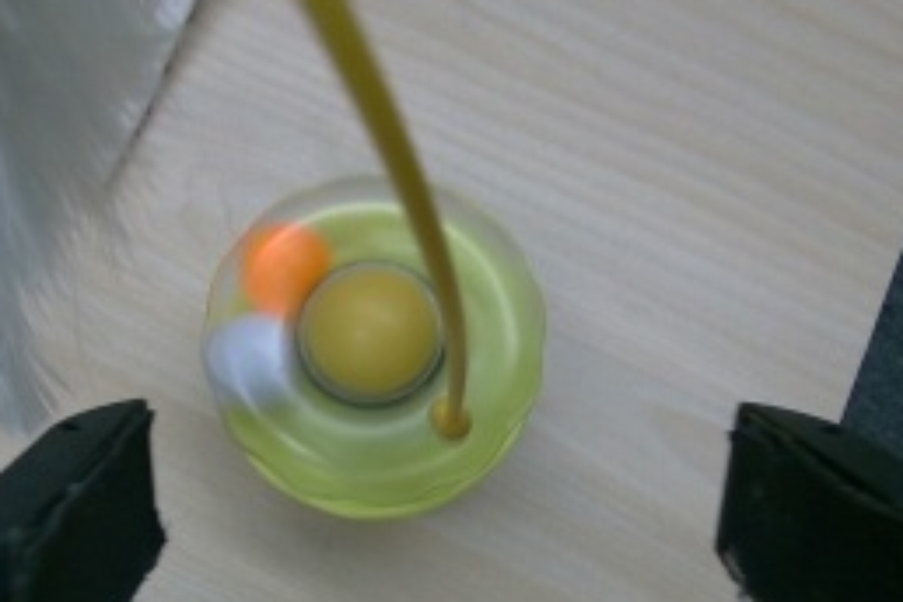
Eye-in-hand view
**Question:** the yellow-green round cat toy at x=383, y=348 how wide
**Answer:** Around 0.083 m.

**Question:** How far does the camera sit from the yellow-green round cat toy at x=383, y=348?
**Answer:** Around 0.179 m.

